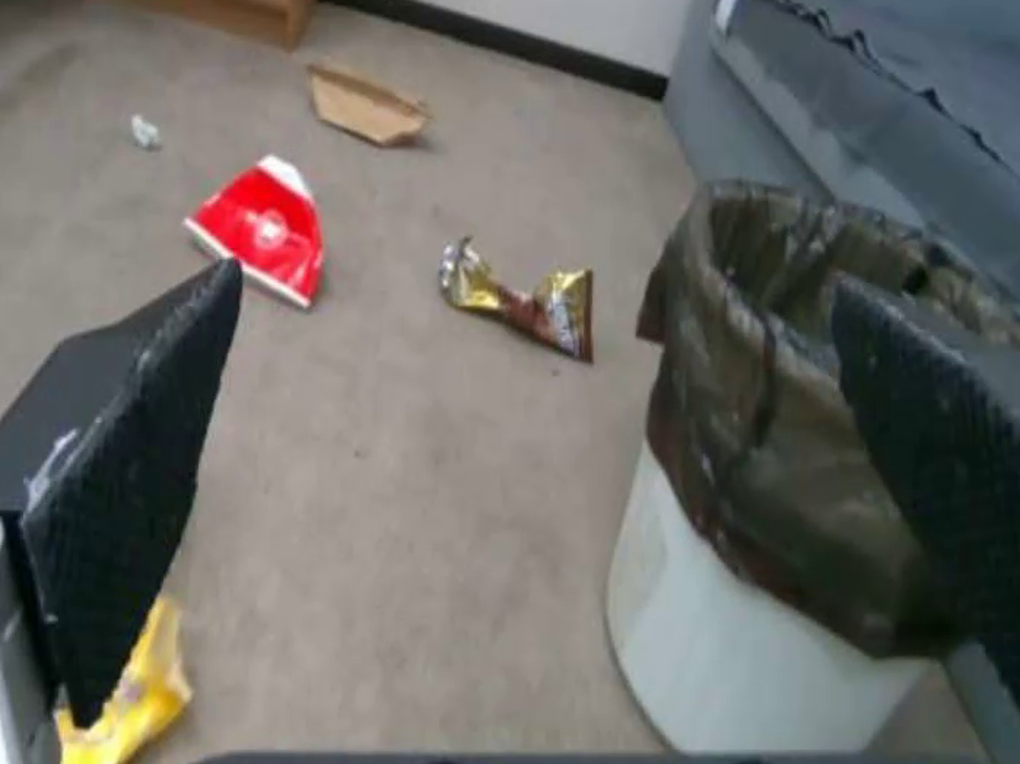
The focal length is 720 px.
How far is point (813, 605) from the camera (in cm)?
39.6
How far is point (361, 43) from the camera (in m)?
1.425
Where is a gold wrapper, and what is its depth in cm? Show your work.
Position in the image: (553, 317)
Edge pixels: (440, 276), (589, 316)
Size in pixels = sqrt((589 - 440)^2 + (316 - 276)^2) = 154 px
True size: about 17.6 cm
Depth = focal length * true size / size in pixels = 720 * 17.6 / 154 = 82.3 cm
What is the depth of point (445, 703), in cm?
48.6
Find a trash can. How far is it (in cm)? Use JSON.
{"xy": [781, 611], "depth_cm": 41.4}
